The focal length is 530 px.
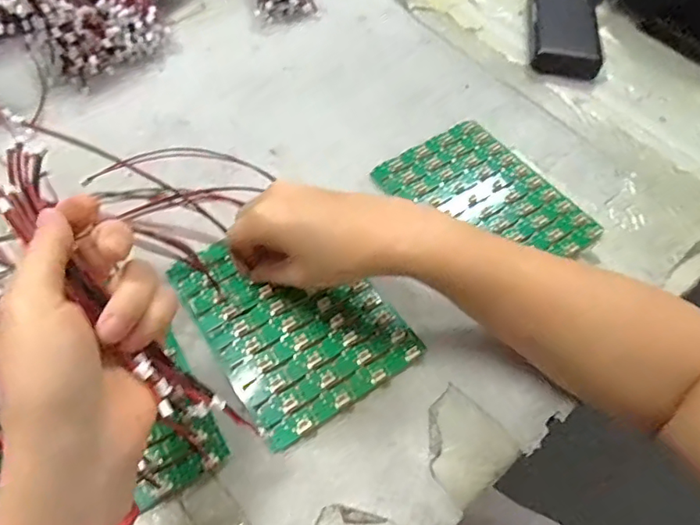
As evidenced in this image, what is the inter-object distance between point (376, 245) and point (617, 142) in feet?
1.05

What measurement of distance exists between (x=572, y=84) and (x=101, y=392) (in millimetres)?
526

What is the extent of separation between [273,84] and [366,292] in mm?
262

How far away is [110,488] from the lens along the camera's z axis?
0.754 ft

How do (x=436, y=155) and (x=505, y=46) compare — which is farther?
(x=505, y=46)

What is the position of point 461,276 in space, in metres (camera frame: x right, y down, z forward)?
(0.069, 0.009, 0.327)

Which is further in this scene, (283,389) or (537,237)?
(537,237)

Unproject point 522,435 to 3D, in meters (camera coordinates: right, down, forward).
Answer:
(0.116, 0.116, 0.356)

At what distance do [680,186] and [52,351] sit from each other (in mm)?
512

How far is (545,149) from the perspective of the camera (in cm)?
50.3

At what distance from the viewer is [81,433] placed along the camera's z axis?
0.22 meters

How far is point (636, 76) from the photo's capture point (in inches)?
22.02

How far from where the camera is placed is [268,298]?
0.40 m

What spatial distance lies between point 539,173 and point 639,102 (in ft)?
0.54

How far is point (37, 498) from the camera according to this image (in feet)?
0.69

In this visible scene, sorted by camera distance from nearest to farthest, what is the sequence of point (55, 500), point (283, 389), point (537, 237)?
1. point (55, 500)
2. point (283, 389)
3. point (537, 237)

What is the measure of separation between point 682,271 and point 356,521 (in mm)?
324

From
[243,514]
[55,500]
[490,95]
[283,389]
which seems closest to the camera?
[55,500]

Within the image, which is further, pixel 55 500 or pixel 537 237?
pixel 537 237

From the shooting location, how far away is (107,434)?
232 millimetres

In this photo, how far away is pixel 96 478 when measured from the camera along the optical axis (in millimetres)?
225

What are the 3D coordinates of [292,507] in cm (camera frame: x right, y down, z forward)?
(-3.5, 14.9, 32.2)

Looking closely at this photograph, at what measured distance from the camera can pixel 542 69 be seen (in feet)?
1.82
